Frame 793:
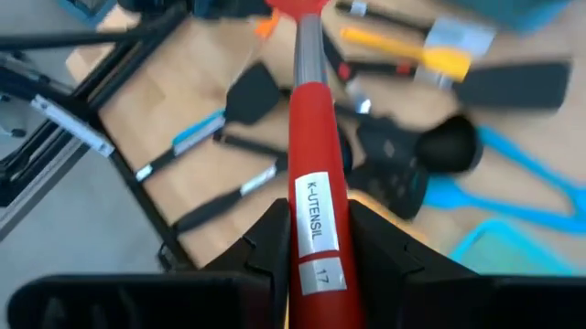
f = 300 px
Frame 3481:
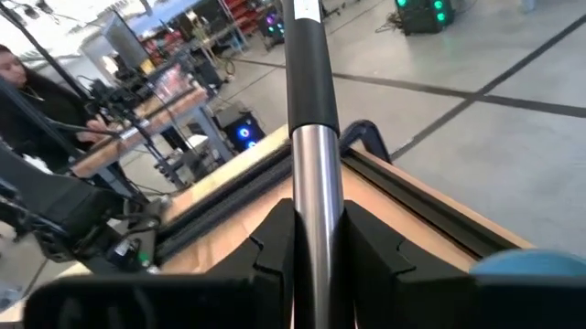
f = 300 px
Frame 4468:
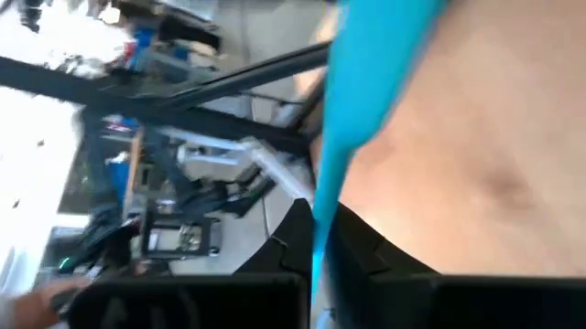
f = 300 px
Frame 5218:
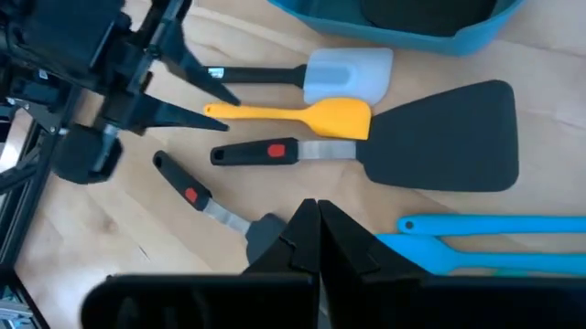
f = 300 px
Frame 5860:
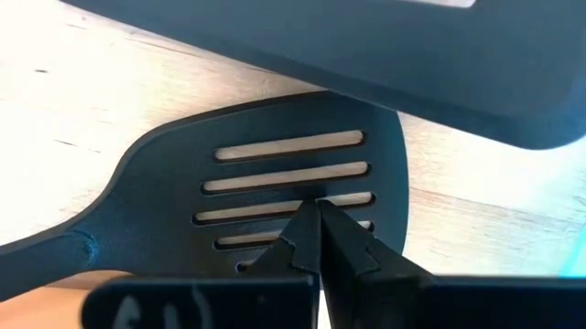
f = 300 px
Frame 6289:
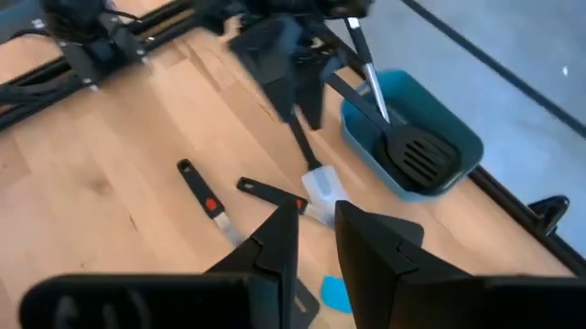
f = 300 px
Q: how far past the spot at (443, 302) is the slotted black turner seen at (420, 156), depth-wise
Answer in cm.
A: ~43.6 centimeters
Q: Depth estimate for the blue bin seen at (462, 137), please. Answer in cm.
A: ~46.0 centimeters
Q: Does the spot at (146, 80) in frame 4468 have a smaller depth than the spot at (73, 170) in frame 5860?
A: no
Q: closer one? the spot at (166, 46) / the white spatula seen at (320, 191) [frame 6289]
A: the white spatula seen at (320, 191)
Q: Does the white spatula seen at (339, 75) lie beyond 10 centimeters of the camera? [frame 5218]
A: yes
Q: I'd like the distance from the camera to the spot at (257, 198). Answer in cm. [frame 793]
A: ~48.4 centimeters
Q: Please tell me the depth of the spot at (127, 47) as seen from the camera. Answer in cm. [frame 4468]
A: ~373.3 centimeters
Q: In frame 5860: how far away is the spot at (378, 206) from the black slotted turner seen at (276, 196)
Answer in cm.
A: ~3.6 centimeters
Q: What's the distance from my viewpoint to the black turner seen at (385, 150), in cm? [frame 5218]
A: ~26.0 centimeters
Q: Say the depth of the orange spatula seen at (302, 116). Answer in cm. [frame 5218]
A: ~30.5 centimeters
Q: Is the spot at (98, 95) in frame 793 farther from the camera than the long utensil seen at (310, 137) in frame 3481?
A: yes
